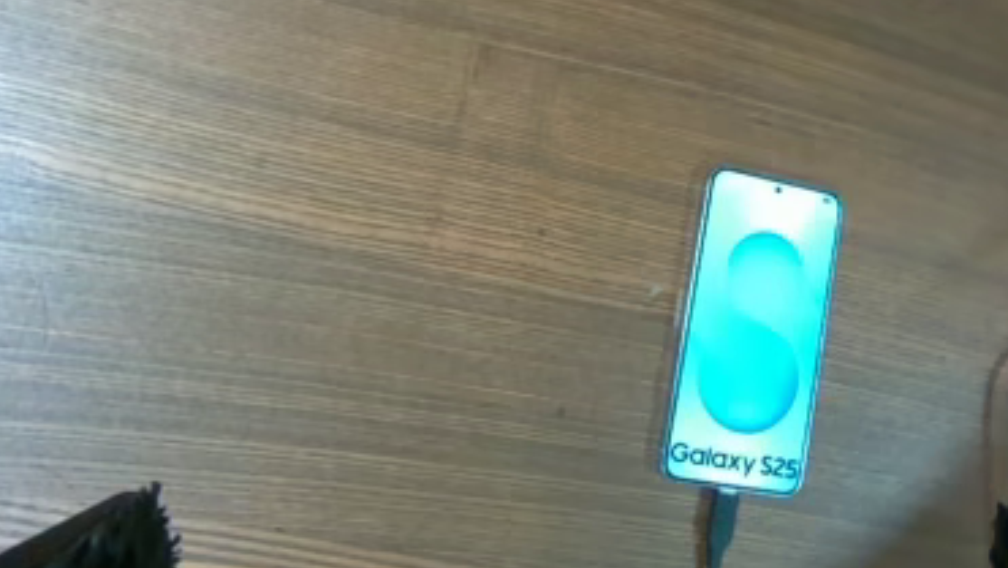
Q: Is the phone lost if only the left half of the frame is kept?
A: yes
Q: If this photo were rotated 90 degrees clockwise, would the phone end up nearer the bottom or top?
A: bottom
